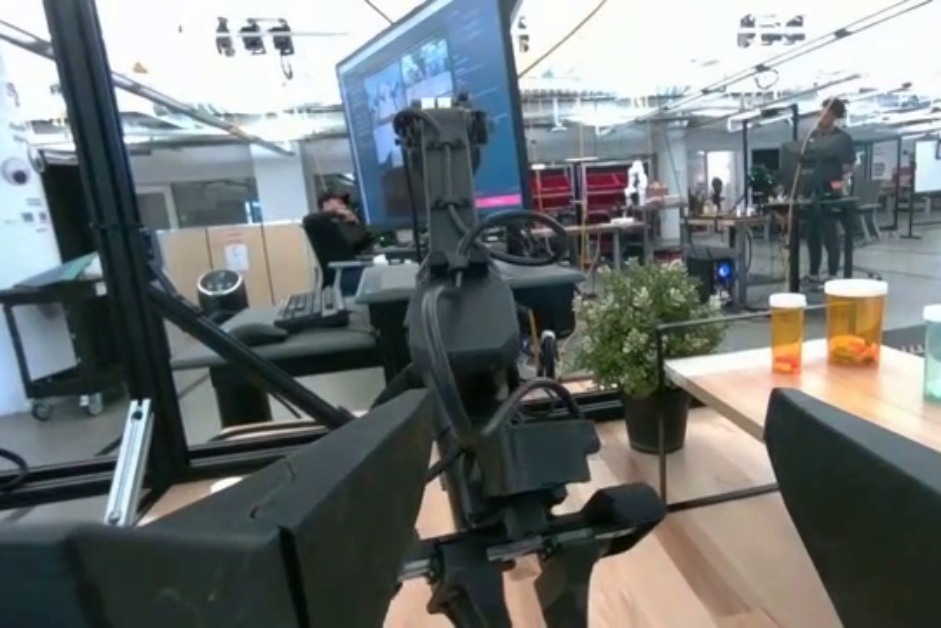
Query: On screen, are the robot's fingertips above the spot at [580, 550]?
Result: Yes.
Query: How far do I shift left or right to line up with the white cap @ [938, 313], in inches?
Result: Right: 9.6 inches.
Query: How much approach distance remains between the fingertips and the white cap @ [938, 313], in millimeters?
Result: About 247 millimeters.
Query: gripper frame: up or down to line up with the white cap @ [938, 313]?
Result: Down.
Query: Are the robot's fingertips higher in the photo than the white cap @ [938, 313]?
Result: No.
